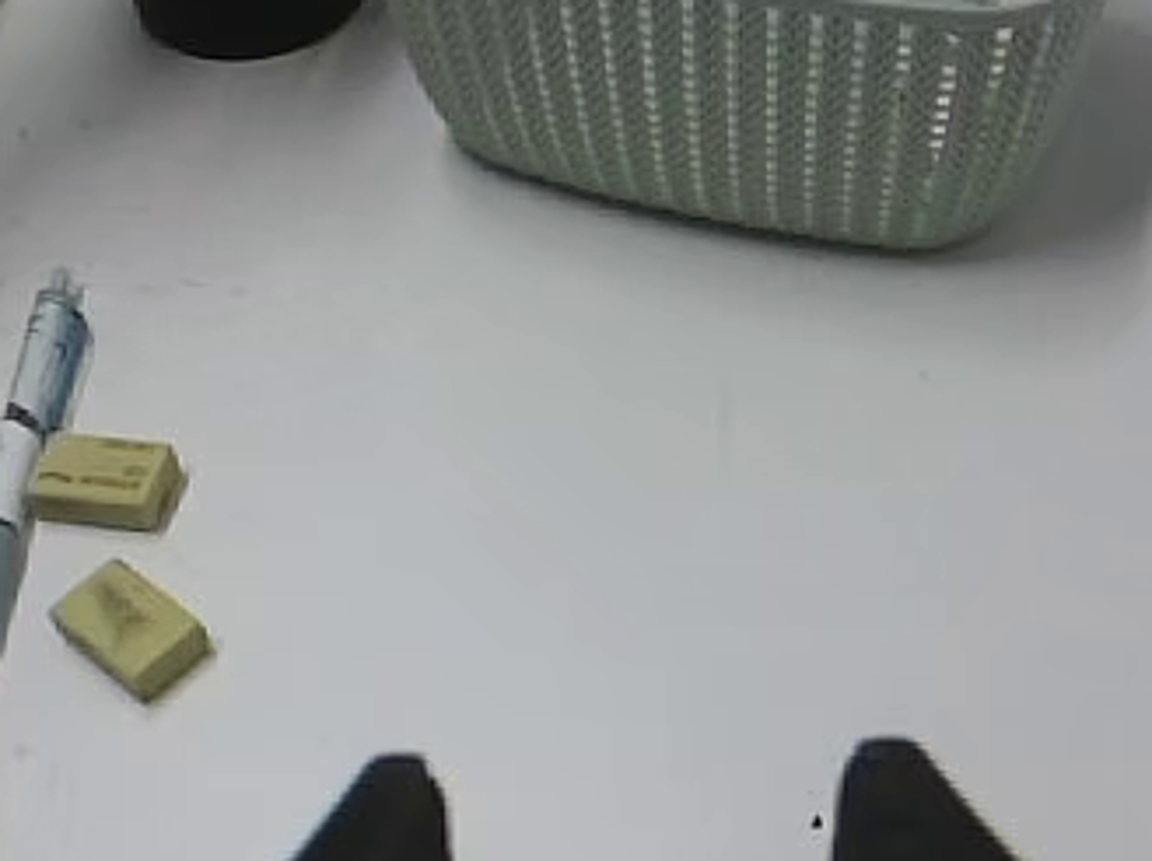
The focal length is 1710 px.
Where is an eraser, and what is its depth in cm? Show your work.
Pixel: (120, 621)
Opposite edges: (78, 585), (184, 672)
Apparent size = sqrt((184 - 78)^2 + (672 - 585)^2) = 137 px
Physical size: about 3.3 cm
Depth = focal length * physical size / apparent size = 1710 * 3.3 / 137 = 41.2 cm
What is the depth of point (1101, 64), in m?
0.523
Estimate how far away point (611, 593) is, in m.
0.409
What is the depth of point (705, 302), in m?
0.467
